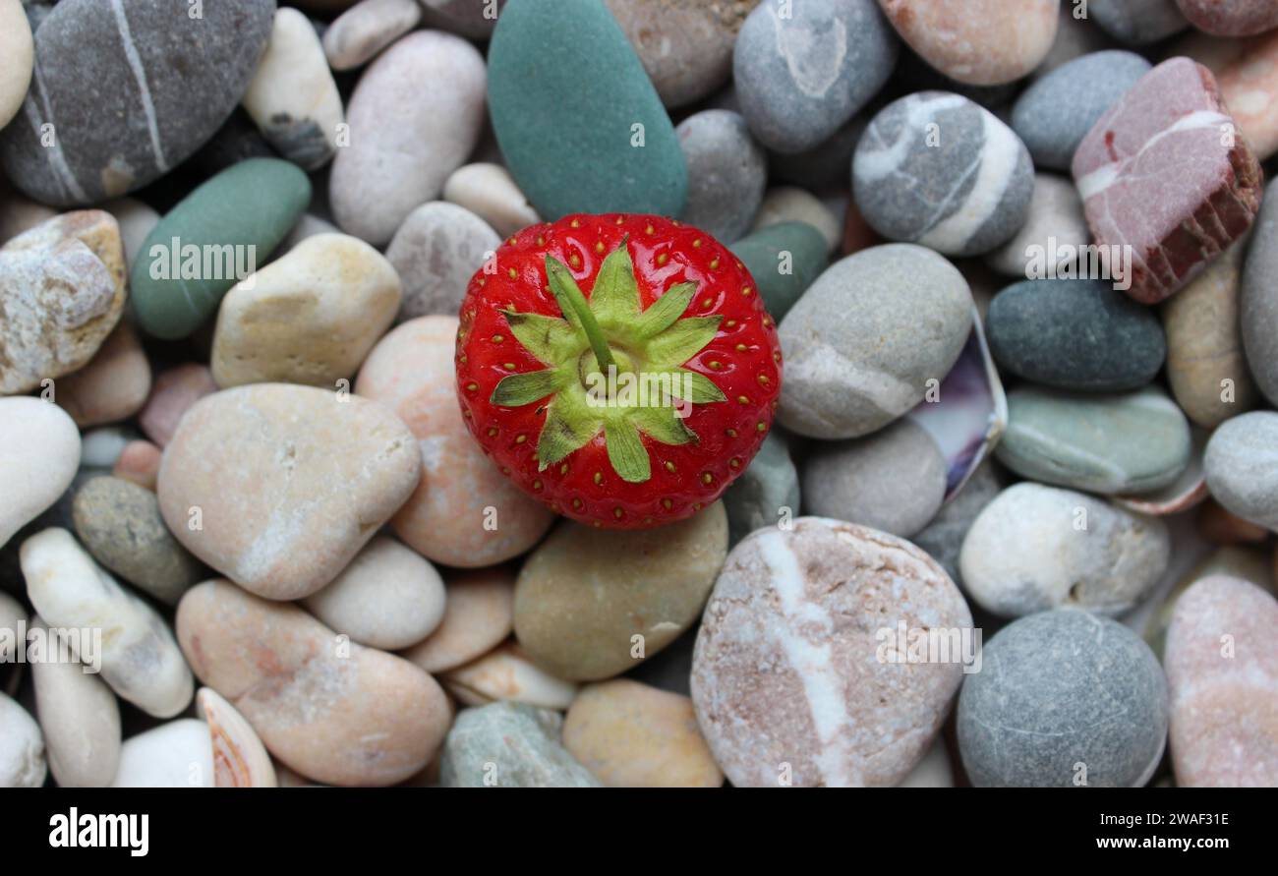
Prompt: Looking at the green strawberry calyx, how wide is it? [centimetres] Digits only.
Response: 2.3

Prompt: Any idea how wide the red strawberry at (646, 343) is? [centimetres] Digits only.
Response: 3.3

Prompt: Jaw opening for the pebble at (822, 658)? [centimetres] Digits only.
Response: 2.9

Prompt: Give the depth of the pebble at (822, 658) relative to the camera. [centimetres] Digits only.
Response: 19.9

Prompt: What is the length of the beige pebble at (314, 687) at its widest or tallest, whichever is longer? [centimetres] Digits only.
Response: 3.3

